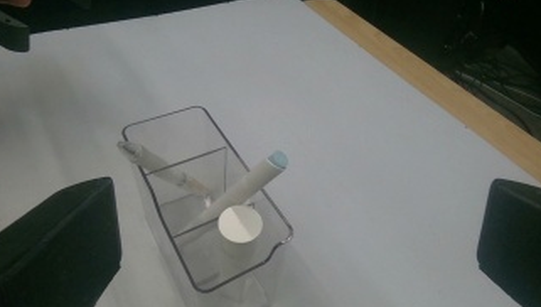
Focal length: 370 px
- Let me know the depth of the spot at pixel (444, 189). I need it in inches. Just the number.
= 15.1
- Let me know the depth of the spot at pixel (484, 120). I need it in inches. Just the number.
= 19.7
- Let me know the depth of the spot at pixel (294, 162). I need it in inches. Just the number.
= 15.1
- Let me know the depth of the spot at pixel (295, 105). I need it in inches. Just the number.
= 17.7
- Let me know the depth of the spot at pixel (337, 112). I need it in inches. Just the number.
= 17.7
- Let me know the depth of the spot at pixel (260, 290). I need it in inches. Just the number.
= 9.3
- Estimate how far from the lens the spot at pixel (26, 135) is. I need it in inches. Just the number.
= 14.2
